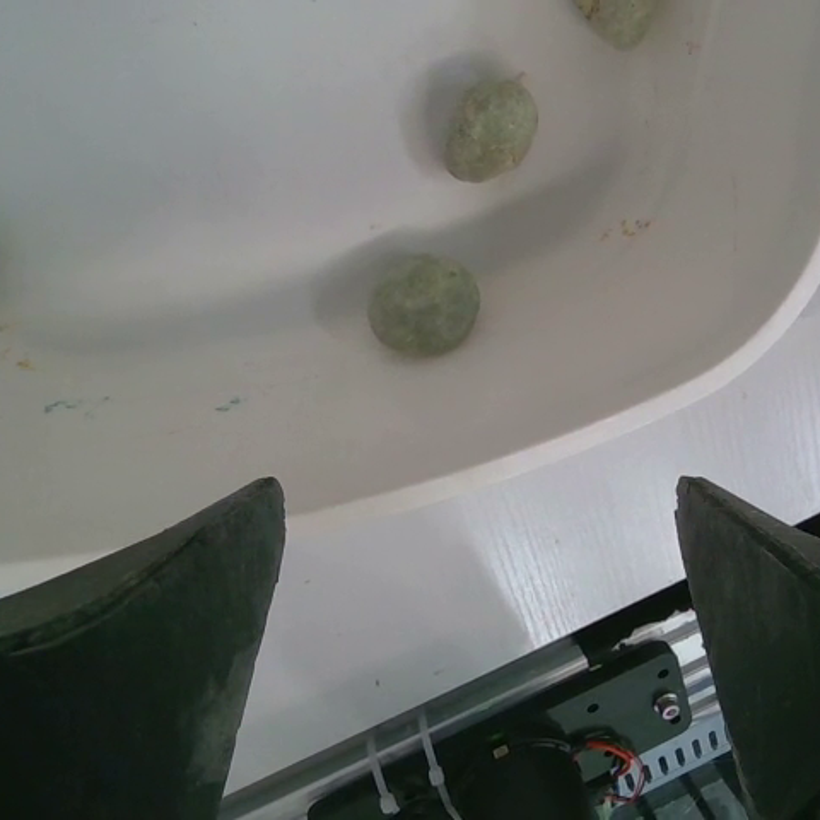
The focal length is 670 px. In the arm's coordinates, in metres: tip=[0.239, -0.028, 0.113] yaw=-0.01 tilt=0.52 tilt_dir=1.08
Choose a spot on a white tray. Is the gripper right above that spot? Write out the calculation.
White tray: at (193, 175)
Going straight down, the gripper lands at: (421, 376)
Gap right in the image ≈ -0.062 m
Gap up in the image ≈ 0.062 m
Image right, in the arm's axes = (cos(yaw), sin(yaw)) = (cos(-0.01), sin(-0.01)) = (1.000, -0.010)
Image up, in the arm's axes = (-sin(yaw), cos(yaw)) = (0.010, 1.000)
Move = gap right · image right + gap up · image up = -0.062 · (1.000, -0.010) + 0.062 · (0.010, 1.000) = (-0.061, 0.063) m
Goal = tip + move = (0.239, -0.028) + (-0.061, 0.063) = (0.178, 0.035) m
Distance to move = √((-0.061)² + 0.063²) = 0.088 m
Lined up (within 0.02 m)? 0.088 ≥ 0.02, so no
